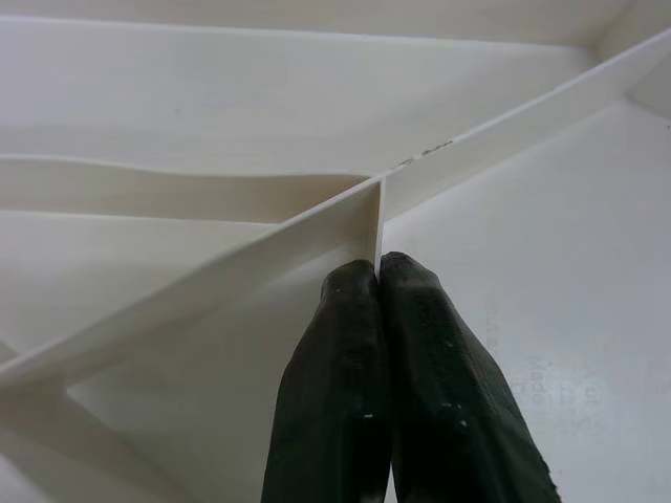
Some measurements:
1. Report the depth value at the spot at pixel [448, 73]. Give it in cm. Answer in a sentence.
Seen from the camera, the spot at pixel [448, 73] lies at a depth of 16.3 cm.
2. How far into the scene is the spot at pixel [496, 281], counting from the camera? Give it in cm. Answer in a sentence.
The camera sees the spot at pixel [496, 281] at a depth of 12.3 cm.
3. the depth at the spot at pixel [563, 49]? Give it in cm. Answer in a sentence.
The z-distance from the camera to the spot at pixel [563, 49] is 16.5 cm.
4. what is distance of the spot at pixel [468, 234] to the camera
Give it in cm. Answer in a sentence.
Measured from the camera, the spot at pixel [468, 234] is 13.6 cm away.
